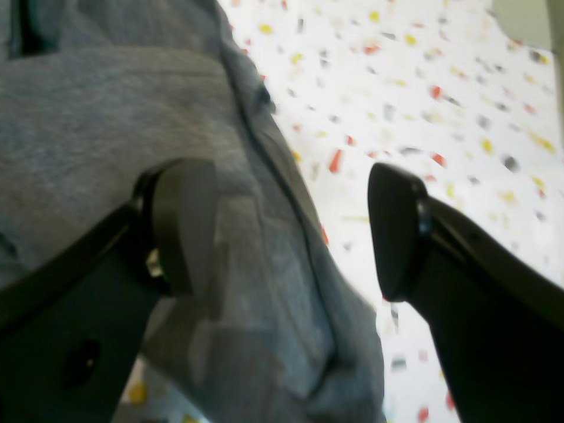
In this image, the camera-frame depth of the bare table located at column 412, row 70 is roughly 26.4 centimeters.
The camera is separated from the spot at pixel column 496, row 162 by 25.7 centimeters.
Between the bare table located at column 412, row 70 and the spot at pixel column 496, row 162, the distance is 10.2 centimeters.
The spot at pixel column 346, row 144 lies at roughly 24.3 centimeters from the camera.
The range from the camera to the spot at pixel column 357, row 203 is 23.6 centimeters.
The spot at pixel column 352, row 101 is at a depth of 25.1 centimeters.
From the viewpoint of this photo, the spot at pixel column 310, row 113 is 24.5 centimeters away.
